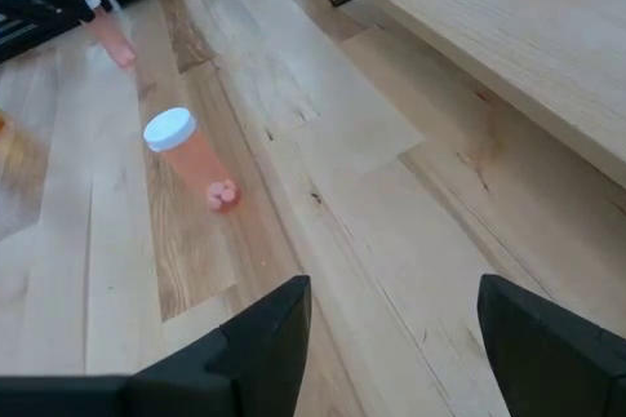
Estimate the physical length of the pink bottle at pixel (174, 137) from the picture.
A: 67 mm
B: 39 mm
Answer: A
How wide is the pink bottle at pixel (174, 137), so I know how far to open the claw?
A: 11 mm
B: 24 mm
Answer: B
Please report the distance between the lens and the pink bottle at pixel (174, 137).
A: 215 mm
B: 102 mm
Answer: A
